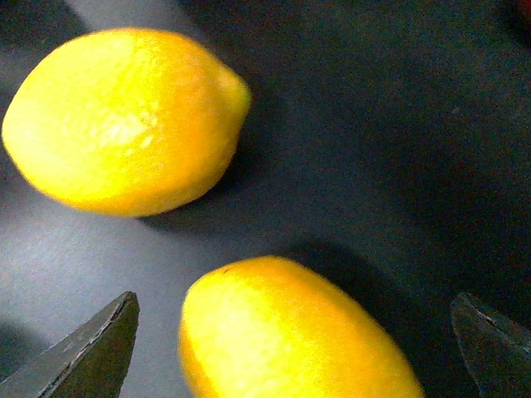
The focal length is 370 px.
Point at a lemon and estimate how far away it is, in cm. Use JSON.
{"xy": [122, 126], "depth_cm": 10.7}
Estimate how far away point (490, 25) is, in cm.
16.6
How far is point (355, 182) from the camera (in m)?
0.154
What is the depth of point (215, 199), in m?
0.157
